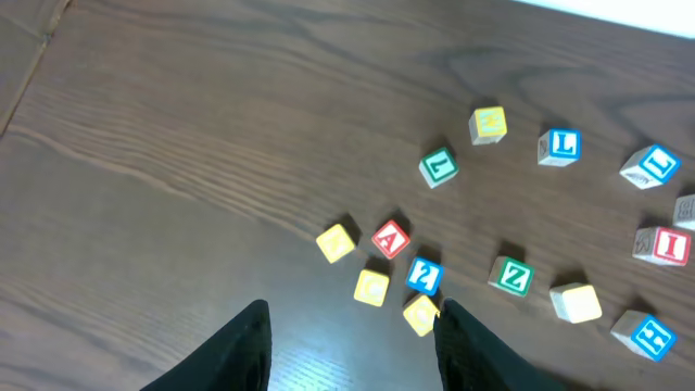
Suppose the wooden cube at 572,297 gets nudged to the left in the picture; would it end up more centred?

Yes

With pixel x growing to the right, is the x of the wooden cube at 572,297 minus the x of the yellow-faced cube at 337,244 positive or negative?

Positive

Facing the camera, which way do I nudge the block at 637,330 so it gets nearer the yellow-faced cube at 337,244, my right or left?

Right

